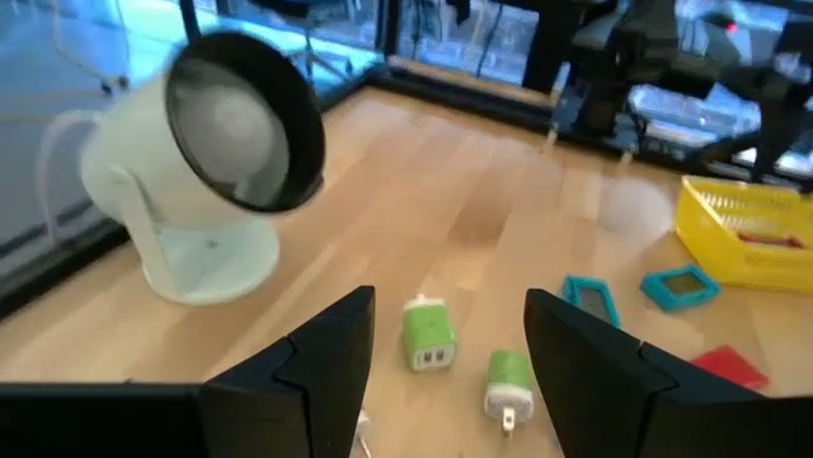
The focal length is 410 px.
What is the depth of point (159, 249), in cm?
26.6
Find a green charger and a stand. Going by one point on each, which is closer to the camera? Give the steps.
Green charger: at (510, 395), depth ≈ 24.9 cm
Stand: at (207, 266), depth ≈ 32.2 cm
Compare the depths: 24.9 < 32.2
Closer to the camera: green charger
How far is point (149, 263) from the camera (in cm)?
27.9
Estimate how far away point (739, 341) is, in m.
0.344
